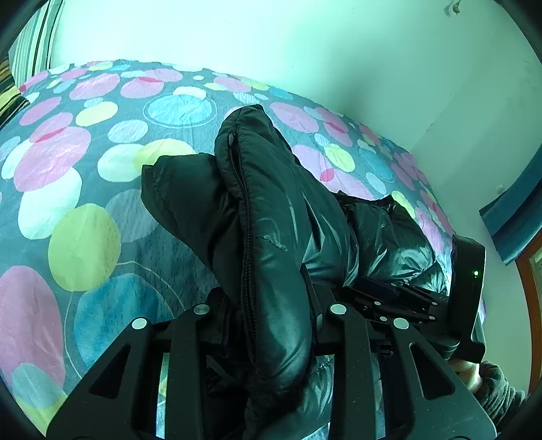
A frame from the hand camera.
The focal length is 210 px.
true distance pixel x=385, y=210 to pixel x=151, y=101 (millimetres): 533
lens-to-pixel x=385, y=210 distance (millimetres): 335
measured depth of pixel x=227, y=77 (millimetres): 566
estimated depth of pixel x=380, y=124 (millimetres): 846
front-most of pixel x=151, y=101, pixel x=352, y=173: pixel x=151, y=101
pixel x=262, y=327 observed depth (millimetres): 68
